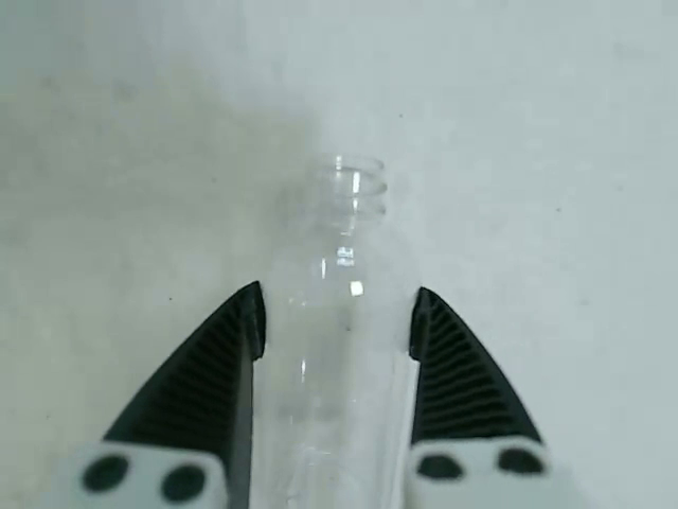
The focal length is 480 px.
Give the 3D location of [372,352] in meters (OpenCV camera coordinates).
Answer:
(0.008, 0.033, 0.161)

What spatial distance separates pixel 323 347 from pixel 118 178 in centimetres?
8.4

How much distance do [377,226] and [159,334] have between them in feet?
0.280

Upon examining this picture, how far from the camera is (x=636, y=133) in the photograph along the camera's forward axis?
148 mm

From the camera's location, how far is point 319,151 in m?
0.147

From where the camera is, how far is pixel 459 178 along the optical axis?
15.1cm

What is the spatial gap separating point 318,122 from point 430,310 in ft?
0.214

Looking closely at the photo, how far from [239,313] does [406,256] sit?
62 mm

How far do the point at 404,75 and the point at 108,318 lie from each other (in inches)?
4.98

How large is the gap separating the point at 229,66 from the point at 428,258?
8.5 centimetres

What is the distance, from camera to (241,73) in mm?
138

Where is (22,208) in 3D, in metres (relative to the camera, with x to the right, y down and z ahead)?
(-0.103, -0.015, 0.151)

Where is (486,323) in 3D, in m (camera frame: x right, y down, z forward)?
(0.049, 0.025, 0.171)

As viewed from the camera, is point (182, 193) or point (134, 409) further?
point (182, 193)

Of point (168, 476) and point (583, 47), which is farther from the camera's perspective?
point (583, 47)

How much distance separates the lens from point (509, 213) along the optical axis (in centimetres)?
15.6

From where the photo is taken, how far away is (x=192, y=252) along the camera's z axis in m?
0.157

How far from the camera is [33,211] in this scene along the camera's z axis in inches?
5.97

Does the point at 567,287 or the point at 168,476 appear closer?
the point at 168,476

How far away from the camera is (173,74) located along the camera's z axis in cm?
13.8

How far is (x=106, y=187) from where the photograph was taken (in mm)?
149
